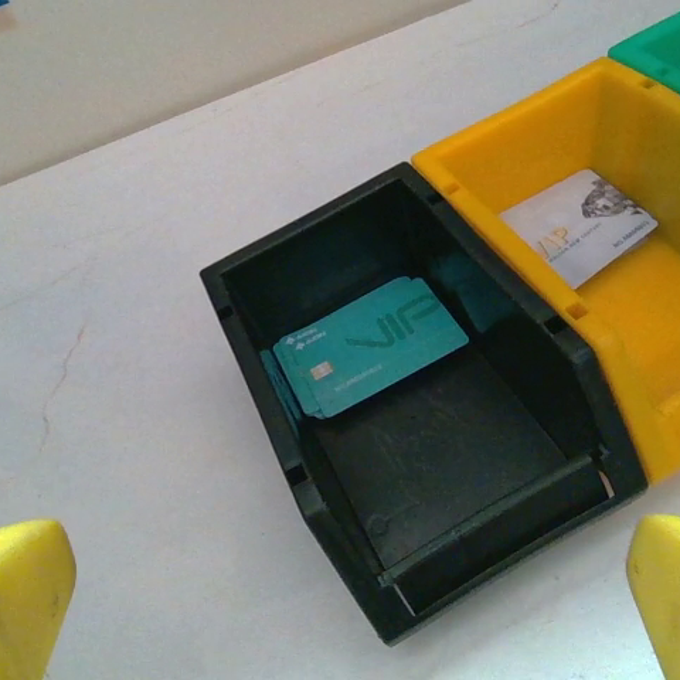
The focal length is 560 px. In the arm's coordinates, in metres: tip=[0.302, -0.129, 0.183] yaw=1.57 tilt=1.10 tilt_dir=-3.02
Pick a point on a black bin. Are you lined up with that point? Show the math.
Black bin: at (296, 468)
Going straight down, the gripper lands at: (442, 662)
Offset right in the picture ≈ -0.039 m
Offset up in the picture ≈ 0.056 m
Picture right, in the arm's axes = (cos(yaw), sin(yaw)) = (cos(1.57), sin(1.57)) = (0.001, 1.000)
Picture up, in the arm's axes = (-sin(yaw), cos(yaw)) = (-1.000, 0.001)
Move = offset right * picture right + offset up * picture up = -0.039 * (0.001, 1.000) + 0.056 * (-1.000, 0.001) = (-0.056, -0.039) m
Goal = tip + move = (0.302, -0.129) + (-0.056, -0.039) = (0.246, -0.168) m
Length of the move = sqrt((-0.056)^2 + (-0.039)^2) = 0.068 m
Lined up (within 0.02 m)? 0.068 >= 0.02, so no
